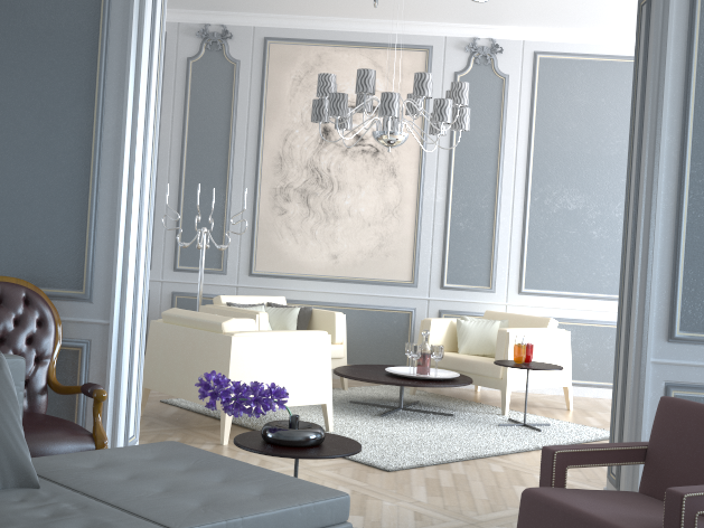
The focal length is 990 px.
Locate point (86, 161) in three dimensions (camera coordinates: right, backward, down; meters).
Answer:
(-1.07, -3.98, -0.41)

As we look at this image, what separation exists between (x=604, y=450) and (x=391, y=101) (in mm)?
3080

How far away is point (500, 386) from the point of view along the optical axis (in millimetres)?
6394

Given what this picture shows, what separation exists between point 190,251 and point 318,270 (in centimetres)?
100

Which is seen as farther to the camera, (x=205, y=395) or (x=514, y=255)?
(x=514, y=255)

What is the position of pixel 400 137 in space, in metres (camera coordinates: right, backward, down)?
(0.30, -6.11, -0.78)

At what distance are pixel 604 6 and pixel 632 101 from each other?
2.81 metres

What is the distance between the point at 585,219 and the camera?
750 centimetres

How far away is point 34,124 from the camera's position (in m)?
3.99

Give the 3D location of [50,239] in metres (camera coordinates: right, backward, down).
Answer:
(-1.22, -3.99, -0.10)

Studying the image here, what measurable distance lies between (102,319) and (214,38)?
161 inches

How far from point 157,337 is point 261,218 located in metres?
2.29

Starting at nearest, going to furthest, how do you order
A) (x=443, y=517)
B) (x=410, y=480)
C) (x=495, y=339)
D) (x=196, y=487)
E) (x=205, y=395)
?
(x=196, y=487), (x=205, y=395), (x=443, y=517), (x=410, y=480), (x=495, y=339)

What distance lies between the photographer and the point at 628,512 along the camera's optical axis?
273 cm

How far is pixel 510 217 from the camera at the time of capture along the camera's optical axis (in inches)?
296

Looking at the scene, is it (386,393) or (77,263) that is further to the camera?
(386,393)

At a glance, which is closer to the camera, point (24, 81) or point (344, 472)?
point (24, 81)

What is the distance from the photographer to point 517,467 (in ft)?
16.1

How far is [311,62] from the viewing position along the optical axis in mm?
7571

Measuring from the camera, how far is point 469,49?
7.49 metres

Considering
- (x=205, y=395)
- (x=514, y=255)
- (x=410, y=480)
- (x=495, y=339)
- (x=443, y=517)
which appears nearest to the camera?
(x=205, y=395)

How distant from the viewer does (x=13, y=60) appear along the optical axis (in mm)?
3989

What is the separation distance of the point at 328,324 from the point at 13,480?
14.9 feet
